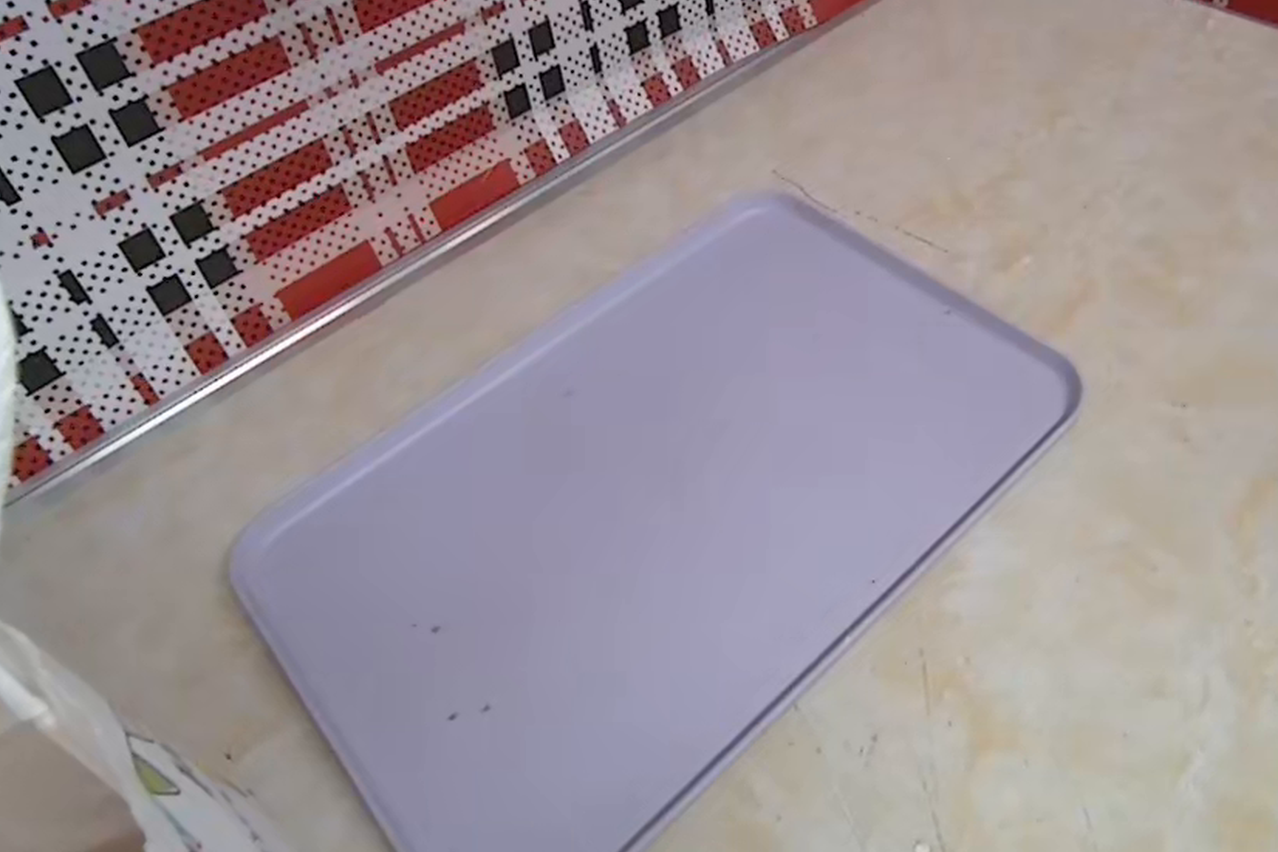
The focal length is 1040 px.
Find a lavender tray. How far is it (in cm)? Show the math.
Position in the image: (546, 599)
Endpoints: (353, 779), (886, 253)
Apparent span = √((886 − 353)² + (779 − 253)²) = 749 px
Physical span ≈ 38.1 cm
Distance from the camera = focal length × physical span ÷ apparent span = 1040 × 38.1 ÷ 749 = 52.9 cm
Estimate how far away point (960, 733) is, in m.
0.429
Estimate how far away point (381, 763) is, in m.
0.442
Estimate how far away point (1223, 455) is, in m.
0.513
